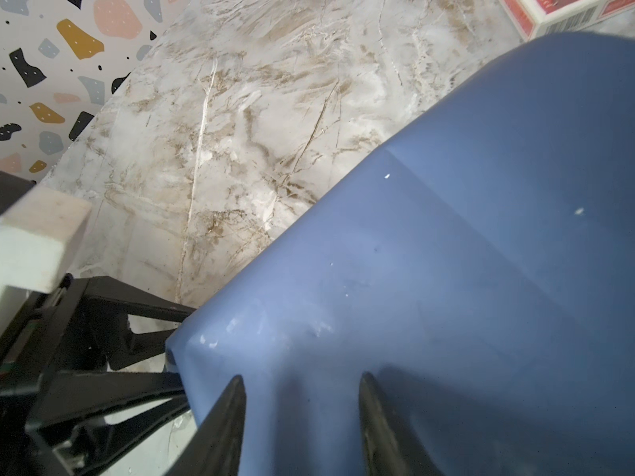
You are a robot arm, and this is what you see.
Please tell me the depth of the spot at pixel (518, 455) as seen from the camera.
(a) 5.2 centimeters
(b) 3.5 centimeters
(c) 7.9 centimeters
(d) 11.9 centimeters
c
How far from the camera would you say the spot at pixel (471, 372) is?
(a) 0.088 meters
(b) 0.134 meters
a
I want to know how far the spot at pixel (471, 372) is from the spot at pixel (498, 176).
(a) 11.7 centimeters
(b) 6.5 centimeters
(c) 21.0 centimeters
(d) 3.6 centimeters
b
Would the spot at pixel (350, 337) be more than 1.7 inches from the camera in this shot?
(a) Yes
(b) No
a
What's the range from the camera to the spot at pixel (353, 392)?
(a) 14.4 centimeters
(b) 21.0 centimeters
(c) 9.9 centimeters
c
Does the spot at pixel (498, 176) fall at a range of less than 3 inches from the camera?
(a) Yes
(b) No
b
